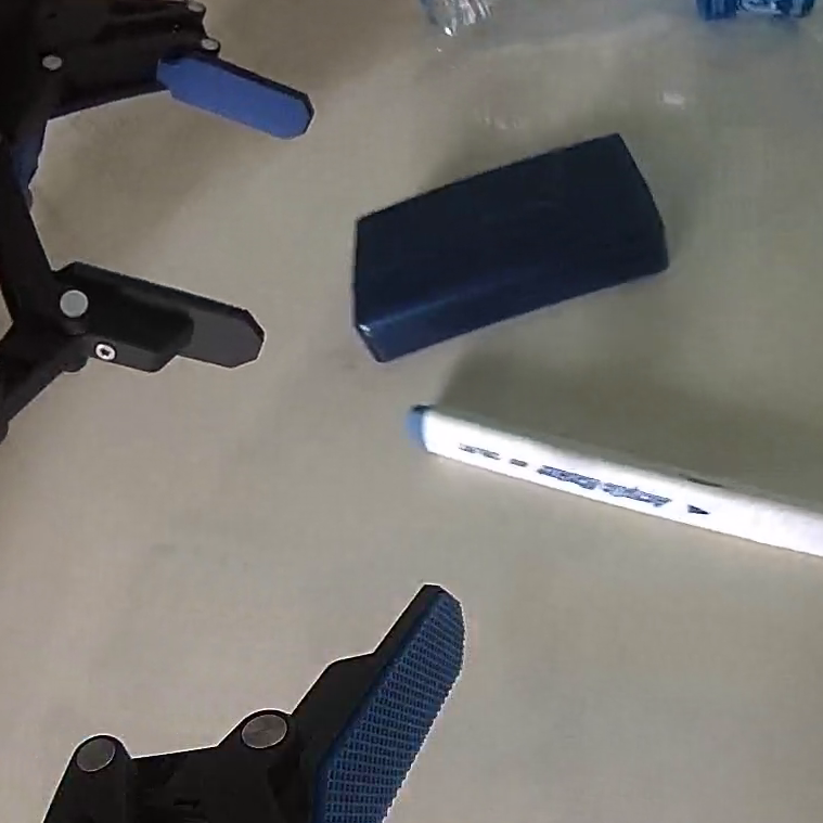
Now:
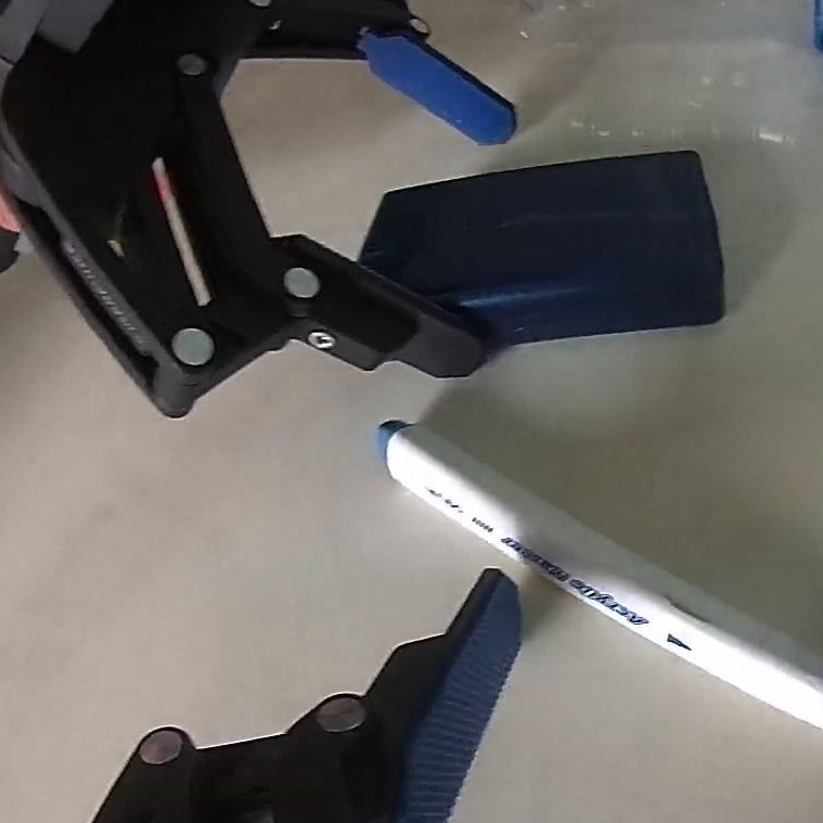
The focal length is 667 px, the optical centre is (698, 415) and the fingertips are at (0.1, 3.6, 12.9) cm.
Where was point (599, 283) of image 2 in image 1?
[562, 253]
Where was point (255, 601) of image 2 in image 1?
[326, 575]
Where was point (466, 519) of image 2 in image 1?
[503, 464]
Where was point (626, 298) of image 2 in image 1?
[583, 267]
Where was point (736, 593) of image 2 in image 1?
[735, 473]
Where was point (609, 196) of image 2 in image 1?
[550, 186]
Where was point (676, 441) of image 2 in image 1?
[659, 365]
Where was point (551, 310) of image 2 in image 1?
[528, 283]
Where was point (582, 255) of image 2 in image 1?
[542, 233]
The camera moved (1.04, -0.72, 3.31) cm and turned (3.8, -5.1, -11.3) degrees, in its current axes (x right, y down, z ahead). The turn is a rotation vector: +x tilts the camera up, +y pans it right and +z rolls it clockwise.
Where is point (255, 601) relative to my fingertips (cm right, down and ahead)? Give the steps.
Match in image 1: (326, 575)
Lens distortion: too large to triangulate
Estimated depth ≈ 11.9 cm
Right of the camera ≈ -9.8 cm
Down from the camera ≈ 4.1 cm
Offset = (right, down, depth) - fingertips = (-9.8, 4.1, 11.9) - (0.1, 3.6, 12.9) = (-9.9, 0.5, -1.0) cm
Between the fingers? no
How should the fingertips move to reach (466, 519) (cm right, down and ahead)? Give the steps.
Match in image 1: (503, 464)
Lens distortion: small
With the camera's turn undone = (503, 464) rotated by (-3.8, 5.1, 11.3) degrees = (555, 474)
Disparity in x = 555 - 466 = 89 px
Pixels from centre = 555 - 698 = -143 px
Depth = (focal length · move right - pixels from centre · move ahead) / disparity = (667 · 1.04 - (-143) · 3.31) / 89 = (693.68 - (-473.33)) / 89 = 1167.01 / 89 = 13.1 cm
Right of the camera ≈ -4.8 cm
Down from the camera ≈ 2.2 cm
Offset = (right, down, depth) - fingertips = (-4.8, 2.2, 13.1) - (0.1, 3.6, 12.9) = (-4.9, -1.4, 0.2) cm
Between the fingers? maybe
